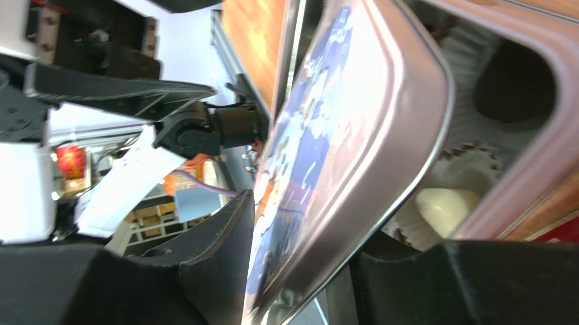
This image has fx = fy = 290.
how far do the fingers have to go forward to get to the crinkled paper cup at (469, 159)
(Unit: mm)
About 6 millimetres

Left of the end effector or right of it, where's the crinkled paper cup at (469, 159)?
Right

